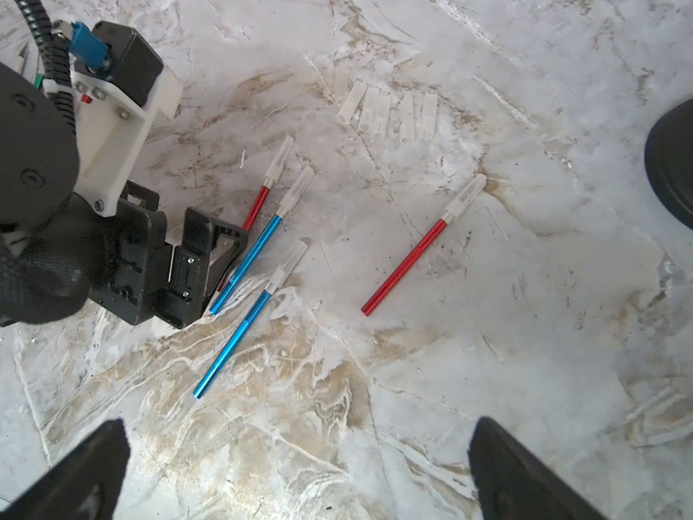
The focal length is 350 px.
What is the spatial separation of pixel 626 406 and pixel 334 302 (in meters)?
0.208

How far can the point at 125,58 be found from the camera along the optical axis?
0.552ft

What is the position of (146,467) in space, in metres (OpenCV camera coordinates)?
(-0.156, 0.150, 0.264)

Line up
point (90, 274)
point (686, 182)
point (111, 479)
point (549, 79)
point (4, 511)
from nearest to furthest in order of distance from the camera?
point (4, 511)
point (111, 479)
point (90, 274)
point (686, 182)
point (549, 79)

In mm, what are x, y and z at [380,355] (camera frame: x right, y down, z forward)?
(24, 67, 280)

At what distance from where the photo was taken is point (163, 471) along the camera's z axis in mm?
264

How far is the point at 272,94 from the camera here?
1.080ft

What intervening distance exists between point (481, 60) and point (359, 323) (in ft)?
0.815

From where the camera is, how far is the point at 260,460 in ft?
0.873

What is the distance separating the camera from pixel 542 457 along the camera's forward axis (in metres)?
0.267

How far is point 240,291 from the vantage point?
29.0cm

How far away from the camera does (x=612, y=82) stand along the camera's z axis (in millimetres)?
325

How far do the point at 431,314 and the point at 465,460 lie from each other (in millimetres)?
94

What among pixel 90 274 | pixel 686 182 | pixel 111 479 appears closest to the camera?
pixel 111 479

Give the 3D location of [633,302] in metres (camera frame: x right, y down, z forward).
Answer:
(0.204, 0.027, 0.287)

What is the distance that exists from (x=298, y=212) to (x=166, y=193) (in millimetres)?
129

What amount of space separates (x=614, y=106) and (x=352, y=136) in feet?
0.712

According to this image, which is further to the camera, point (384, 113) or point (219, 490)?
point (384, 113)

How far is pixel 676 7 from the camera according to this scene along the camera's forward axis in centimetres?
33.8

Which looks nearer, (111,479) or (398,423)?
(111,479)

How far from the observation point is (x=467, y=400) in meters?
0.274

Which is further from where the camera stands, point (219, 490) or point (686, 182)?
point (686, 182)

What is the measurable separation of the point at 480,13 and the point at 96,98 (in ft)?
1.120
